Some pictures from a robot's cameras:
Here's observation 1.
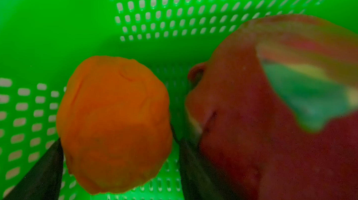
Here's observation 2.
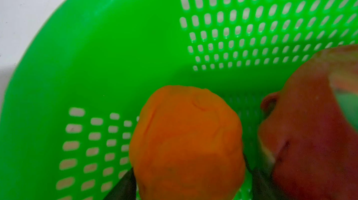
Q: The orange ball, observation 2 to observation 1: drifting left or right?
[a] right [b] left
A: b
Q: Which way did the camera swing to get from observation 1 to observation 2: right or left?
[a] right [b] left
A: b
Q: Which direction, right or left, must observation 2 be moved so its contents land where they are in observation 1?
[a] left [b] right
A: a
